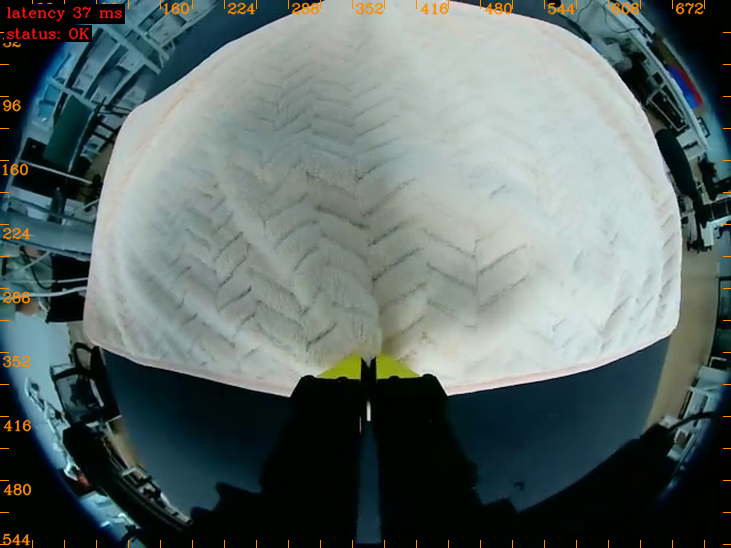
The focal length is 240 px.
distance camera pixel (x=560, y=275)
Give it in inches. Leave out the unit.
4.0

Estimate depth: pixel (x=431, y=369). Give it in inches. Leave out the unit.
4.2

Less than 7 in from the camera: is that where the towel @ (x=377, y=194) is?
Yes

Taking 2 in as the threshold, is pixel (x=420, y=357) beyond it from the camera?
Yes

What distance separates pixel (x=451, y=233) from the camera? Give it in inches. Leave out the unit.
4.4

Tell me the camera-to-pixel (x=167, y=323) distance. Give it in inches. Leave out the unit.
5.2

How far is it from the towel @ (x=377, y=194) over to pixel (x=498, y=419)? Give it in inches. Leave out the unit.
5.5

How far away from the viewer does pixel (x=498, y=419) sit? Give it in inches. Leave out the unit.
4.0

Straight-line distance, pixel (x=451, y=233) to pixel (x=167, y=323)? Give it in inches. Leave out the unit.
8.1

